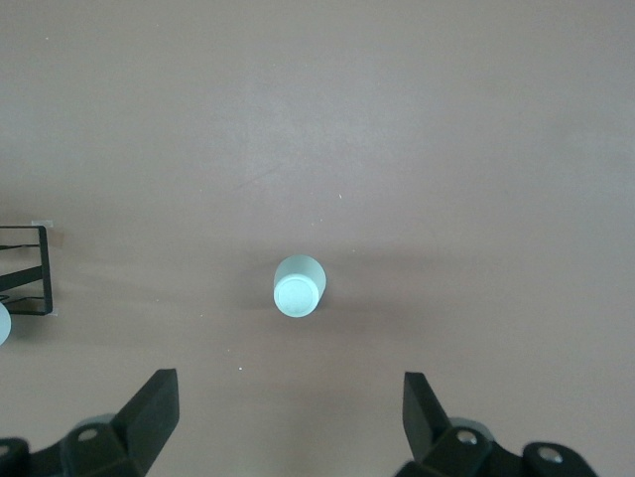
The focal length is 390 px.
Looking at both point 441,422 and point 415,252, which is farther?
point 415,252

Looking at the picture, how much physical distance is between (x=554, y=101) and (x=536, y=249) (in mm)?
206

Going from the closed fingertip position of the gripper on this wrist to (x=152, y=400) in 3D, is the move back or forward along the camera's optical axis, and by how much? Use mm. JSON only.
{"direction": "back", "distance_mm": 37}

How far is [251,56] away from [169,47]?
4.43 inches

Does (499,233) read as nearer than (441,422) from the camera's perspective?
No

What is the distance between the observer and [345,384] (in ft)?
1.922

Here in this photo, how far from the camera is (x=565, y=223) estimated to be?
546 mm

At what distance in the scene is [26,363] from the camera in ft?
1.922

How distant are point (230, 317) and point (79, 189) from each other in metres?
0.284

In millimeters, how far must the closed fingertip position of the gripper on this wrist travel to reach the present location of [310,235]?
394

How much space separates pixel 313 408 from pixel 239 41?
1.782ft

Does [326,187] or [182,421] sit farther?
[182,421]

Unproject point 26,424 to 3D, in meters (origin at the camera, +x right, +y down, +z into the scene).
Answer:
(-0.463, 0.291, 0.601)

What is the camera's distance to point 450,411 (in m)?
0.591

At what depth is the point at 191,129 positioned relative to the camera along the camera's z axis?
53.2 cm

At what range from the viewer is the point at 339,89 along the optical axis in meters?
0.522

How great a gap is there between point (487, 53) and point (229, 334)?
1.763 feet

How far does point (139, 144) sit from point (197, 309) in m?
0.250

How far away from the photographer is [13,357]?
23.01 inches

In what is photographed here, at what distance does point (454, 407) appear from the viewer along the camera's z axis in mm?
590

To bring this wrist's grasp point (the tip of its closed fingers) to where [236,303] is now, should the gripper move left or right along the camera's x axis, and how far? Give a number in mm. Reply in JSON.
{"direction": "left", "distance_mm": 113}

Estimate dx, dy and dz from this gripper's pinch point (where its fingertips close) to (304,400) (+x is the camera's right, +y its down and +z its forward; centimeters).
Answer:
(-1.4, 18.8, 42.7)

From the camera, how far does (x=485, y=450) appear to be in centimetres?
10.0

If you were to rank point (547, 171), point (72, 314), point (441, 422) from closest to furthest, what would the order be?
point (441, 422)
point (547, 171)
point (72, 314)

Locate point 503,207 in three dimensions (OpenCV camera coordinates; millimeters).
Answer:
(261, -47, 543)

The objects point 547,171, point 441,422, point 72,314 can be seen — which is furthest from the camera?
point 72,314

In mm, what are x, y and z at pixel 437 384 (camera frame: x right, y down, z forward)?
(179, 220, 584)
